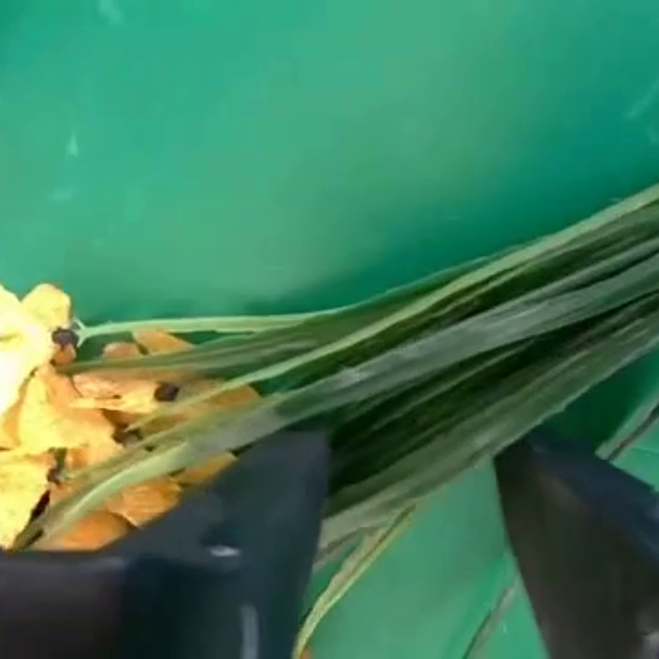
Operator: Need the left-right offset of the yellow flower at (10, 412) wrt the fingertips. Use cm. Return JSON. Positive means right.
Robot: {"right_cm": -7.2}
